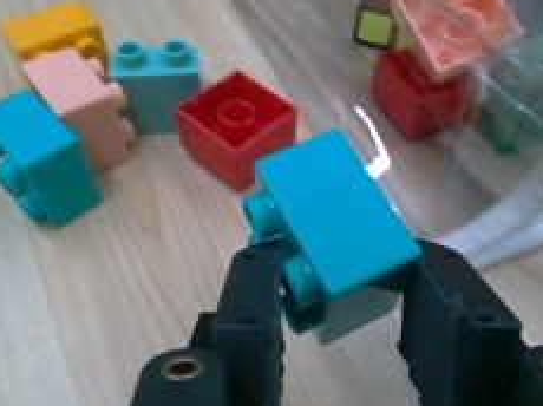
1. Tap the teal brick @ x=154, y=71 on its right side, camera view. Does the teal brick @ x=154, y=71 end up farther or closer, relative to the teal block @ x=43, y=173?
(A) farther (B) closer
B
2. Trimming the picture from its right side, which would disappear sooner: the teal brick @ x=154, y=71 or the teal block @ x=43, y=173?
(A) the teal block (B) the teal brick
B
